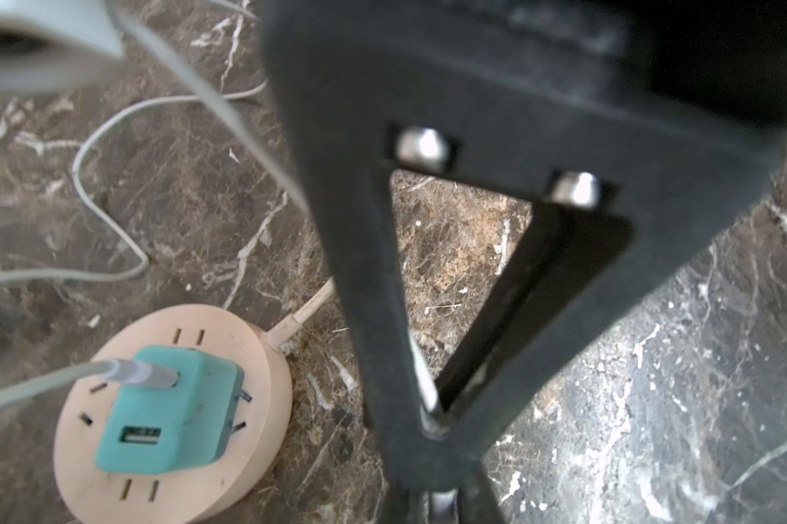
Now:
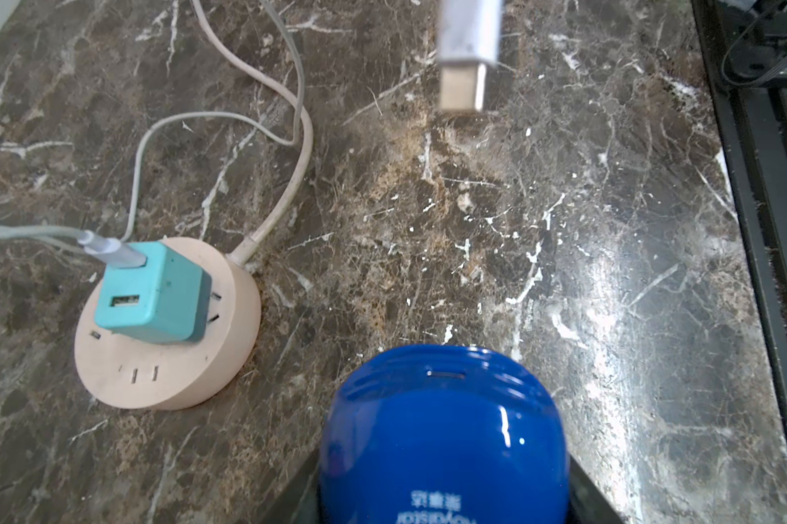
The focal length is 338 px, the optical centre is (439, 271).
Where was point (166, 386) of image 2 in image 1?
[165, 514]
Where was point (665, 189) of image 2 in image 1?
[773, 342]
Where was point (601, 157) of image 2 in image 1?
[702, 289]
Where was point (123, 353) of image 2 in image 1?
hidden
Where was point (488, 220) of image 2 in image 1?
hidden
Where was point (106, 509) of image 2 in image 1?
out of view
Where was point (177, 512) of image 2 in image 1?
out of view
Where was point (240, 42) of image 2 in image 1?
hidden
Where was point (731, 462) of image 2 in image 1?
out of view
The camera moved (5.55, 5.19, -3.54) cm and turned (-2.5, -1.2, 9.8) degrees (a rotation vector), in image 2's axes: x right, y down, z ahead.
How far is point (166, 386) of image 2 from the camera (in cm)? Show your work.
In image 1: (165, 514)
Lens distortion: small, but non-square pixels can throw off triangulation
Estimated depth ≈ 19.3 cm
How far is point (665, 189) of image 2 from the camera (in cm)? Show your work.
In image 1: (773, 342)
Lens distortion: small
Corrected for the turn = (773, 342) rotated by (2.5, 1.2, -9.8) degrees = (792, 269)
Parallax in x = 792 - 665 = 127 px
Pixels from centre = 792 - 439 = 353 px
Depth = (focal length * move right - pixels from centre * move ahead) / parallax = (338 * 5.55 - 353 * (-3.54)) / 127 = (1875.9 - (-1249.62)) / 127 = 3125.52 / 127 = 24.6 cm
